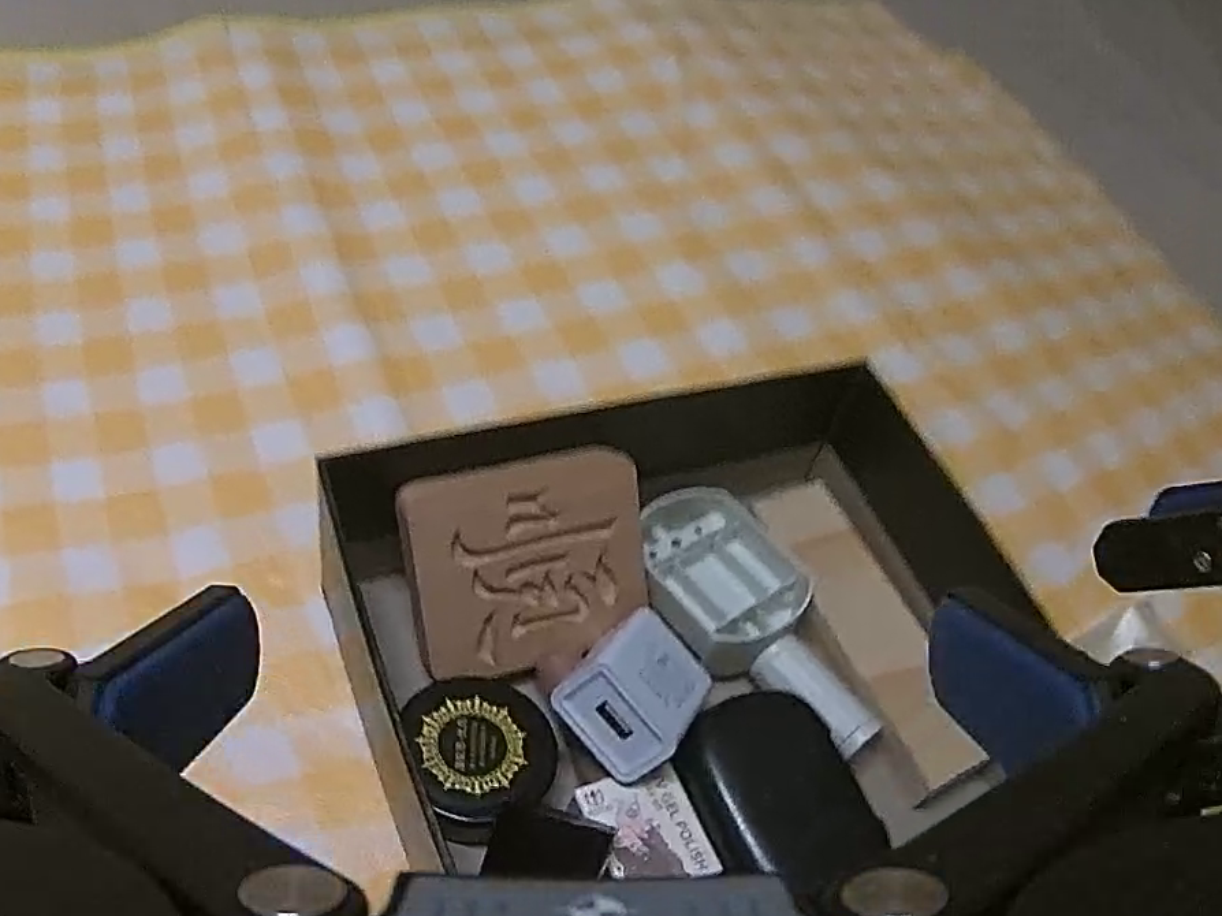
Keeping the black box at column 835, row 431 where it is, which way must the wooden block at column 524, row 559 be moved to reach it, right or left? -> right
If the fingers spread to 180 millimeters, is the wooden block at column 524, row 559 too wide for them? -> No
